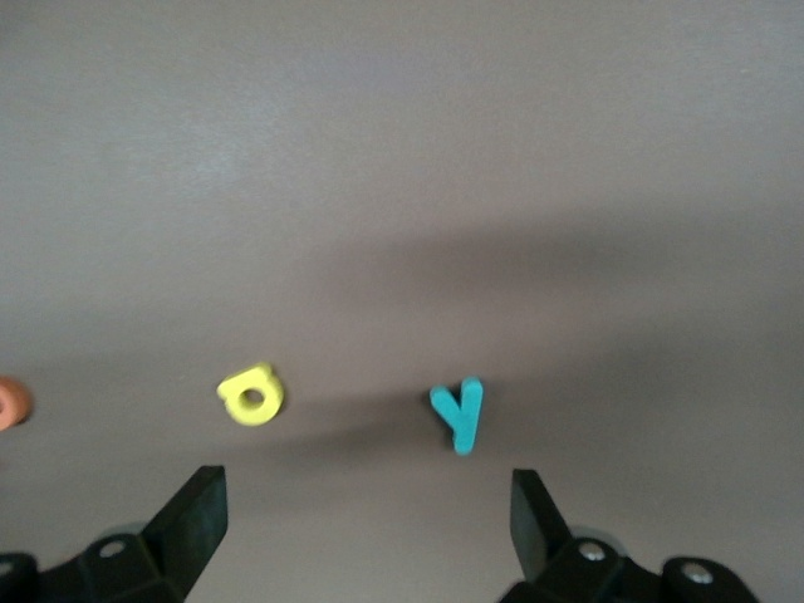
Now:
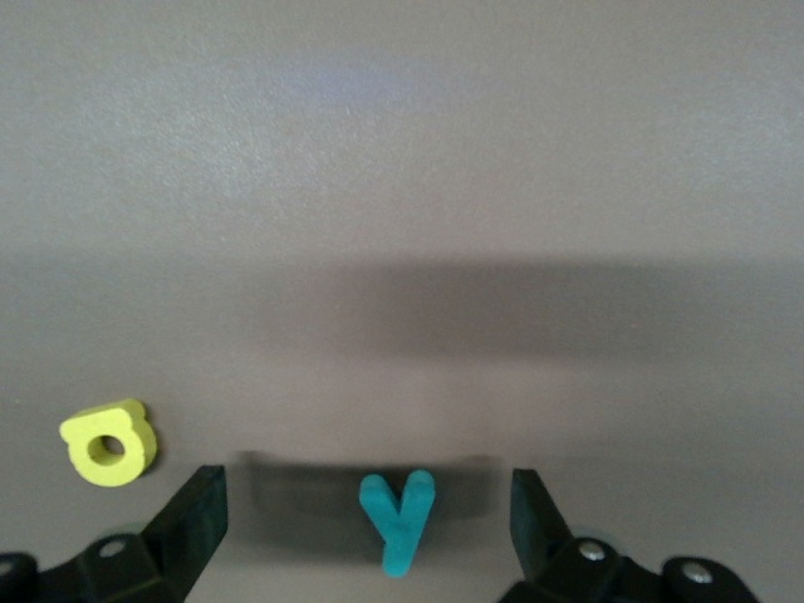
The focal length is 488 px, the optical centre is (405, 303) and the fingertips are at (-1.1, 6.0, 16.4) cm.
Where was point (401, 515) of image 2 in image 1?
[462, 410]
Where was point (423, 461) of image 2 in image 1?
[471, 370]
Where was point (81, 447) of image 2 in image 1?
[233, 401]
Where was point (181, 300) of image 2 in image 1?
[283, 285]
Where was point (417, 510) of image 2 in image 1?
[472, 404]
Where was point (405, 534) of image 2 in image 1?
[466, 422]
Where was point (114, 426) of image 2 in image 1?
[254, 382]
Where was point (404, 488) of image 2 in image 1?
[461, 391]
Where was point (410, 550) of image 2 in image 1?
[472, 433]
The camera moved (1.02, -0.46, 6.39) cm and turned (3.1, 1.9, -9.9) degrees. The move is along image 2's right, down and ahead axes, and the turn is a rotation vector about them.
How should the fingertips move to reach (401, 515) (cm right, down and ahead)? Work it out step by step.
Same point in image 1: (462, 410)
Lens distortion: small
Without the rotation = (462, 410) rotated by (-3.1, -1.9, 9.9) degrees = (425, 445)
Shift in y = 445 − 515 = -70 px
Pixels from centre = 445 − 303 = 142 px
Depth = (focal length × move down − pixels from centre × move ahead) / shift = (488 × (-0.46) − 142 × 6.39) / (-70) = (-224.48 − 907.38) / (-70) = -1131.86 / (-70) = 16.2 cm
Right of the camera = (x − centre x) × depth / focal length = (401 − 405) × 16.2 / 488 = -0.1 cm
Down from the camera = (y − centre y) × depth / focal length = (515 − 303) × 16.2 / 488 = 7.0 cm
Offset = (right, down, depth) − fingertips = (-0.1, 7.0, 16.2) − (-1.1, 6.0, 16.4) = (1.0, 1.0, -0.2) cm
Between the fingers? maybe
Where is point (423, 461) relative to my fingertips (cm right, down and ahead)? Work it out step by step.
Same point in image 1: (471, 370)
Lens distortion: small
Without the rotation = (471, 370) rotated by (-3.1, -1.9, 9.9) degrees = (440, 406)
Shift in y = 406 − 461 = -55 px
Pixels from centre = 406 − 303 = 103 px
Depth = (focal length × move down − pixels from centre × move ahead) / shift = (488 × (-0.46) − 103 × 6.39) / (-55) = (-224.48 − 658.17) / (-55) = -882.65 / (-55) = 16.0 cm
Right of the camera = (x − centre x) × depth / focal length = (423 − 405) × 16.0 / 488 = 0.6 cm
Down from the camera = (y − centre y) × depth / focal length = (461 − 303) × 16.0 / 488 = 5.2 cm
Offset = (right, down, depth) − fingertips = (0.6, 5.2, 16.0) − (-1.1, 6.0, 16.4) = (1.7, -0.8, -0.4) cm
Between the fingers? yes
